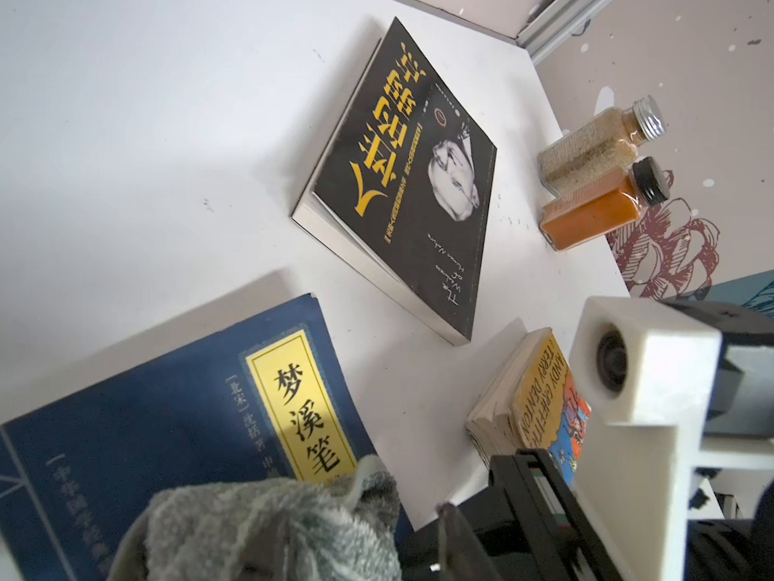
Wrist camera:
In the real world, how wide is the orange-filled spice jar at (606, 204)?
48 mm
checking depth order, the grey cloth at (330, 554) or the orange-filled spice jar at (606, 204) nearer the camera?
the grey cloth
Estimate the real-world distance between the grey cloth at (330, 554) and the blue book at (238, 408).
72 mm
